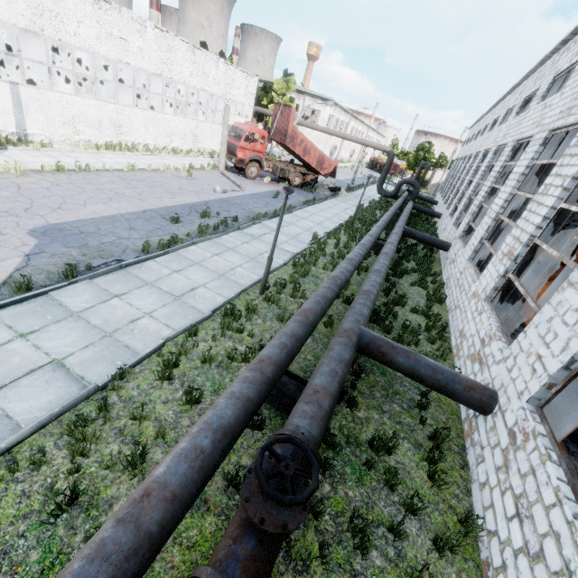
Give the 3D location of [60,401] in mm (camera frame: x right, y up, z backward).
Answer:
(-3704, -1819, -4676)

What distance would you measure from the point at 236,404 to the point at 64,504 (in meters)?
2.28

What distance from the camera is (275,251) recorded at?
12.4 metres

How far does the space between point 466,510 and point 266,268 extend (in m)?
6.81

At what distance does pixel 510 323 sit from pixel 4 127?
2580cm

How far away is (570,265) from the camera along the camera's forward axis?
5.79 m

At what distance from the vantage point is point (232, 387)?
430cm

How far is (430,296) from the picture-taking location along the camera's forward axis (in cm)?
1219

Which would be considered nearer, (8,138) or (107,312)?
(107,312)

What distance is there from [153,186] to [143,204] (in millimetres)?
3207

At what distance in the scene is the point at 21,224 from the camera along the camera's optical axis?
29.0 feet

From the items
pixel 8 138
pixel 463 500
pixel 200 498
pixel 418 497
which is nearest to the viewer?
pixel 200 498

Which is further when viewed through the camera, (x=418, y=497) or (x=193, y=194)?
(x=193, y=194)

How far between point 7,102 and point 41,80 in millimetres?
8610

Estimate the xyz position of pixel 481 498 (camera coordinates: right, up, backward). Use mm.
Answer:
(3297, -3590, -4941)

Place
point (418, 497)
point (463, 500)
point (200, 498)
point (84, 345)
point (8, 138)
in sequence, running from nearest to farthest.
point (200, 498) → point (418, 497) → point (463, 500) → point (84, 345) → point (8, 138)

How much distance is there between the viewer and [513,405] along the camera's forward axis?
17.3 ft

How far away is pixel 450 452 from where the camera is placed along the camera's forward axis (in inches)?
232

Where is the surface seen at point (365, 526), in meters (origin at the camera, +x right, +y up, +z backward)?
(1.09, -3.38, -4.11)

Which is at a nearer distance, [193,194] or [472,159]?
[193,194]

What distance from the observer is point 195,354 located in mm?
6297

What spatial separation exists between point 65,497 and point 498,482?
628 cm

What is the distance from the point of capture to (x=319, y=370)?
16.9ft
